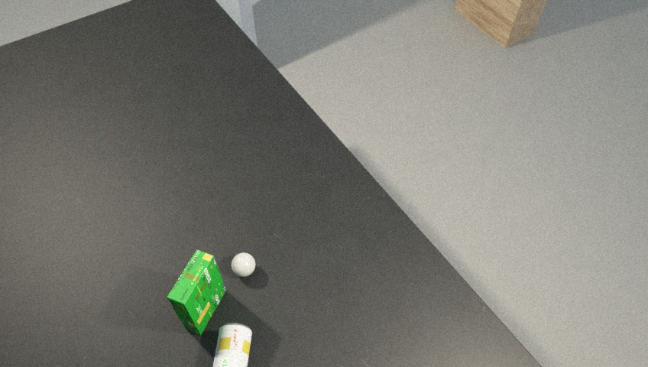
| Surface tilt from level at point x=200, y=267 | 1 degree |
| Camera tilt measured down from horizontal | 54 degrees |
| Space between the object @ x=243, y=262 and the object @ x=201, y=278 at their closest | 28 millimeters |
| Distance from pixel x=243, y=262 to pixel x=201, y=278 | 118 millimeters |
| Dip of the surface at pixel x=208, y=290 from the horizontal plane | 90 degrees |
